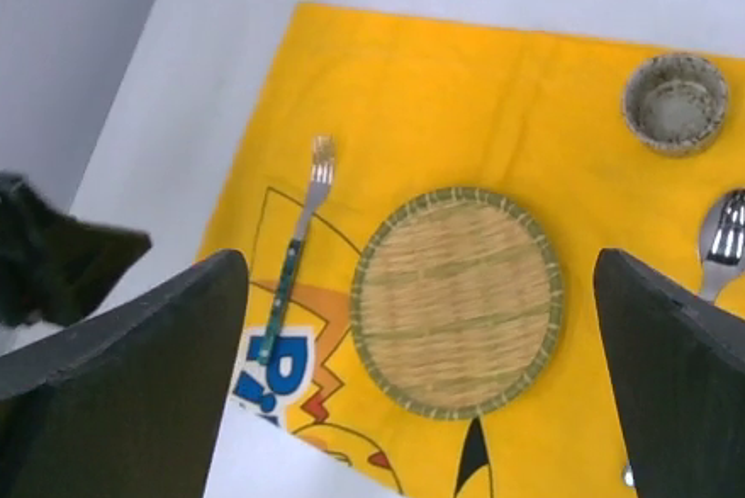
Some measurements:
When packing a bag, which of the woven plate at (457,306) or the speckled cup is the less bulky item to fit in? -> the speckled cup
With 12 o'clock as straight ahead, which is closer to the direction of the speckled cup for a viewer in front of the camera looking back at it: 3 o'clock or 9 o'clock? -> 9 o'clock
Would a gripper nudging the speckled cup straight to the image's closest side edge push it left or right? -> right
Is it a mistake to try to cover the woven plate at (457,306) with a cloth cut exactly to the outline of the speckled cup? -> yes
